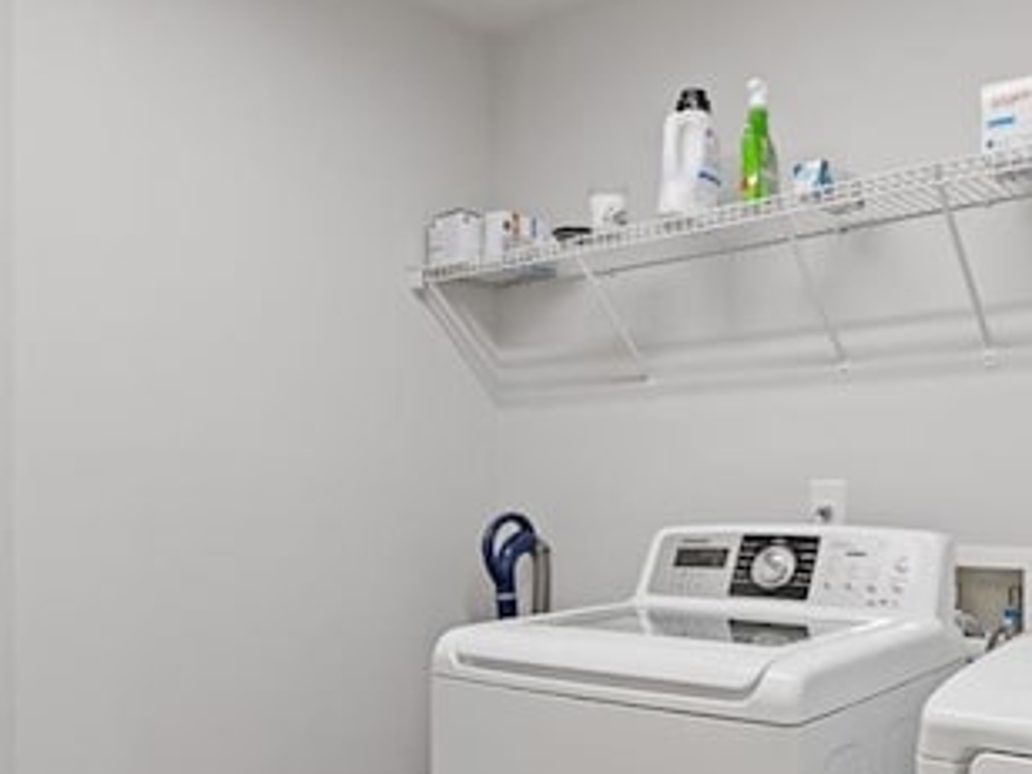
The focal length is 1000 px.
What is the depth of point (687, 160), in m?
2.16
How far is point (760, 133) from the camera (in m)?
2.12
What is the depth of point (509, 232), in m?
2.52
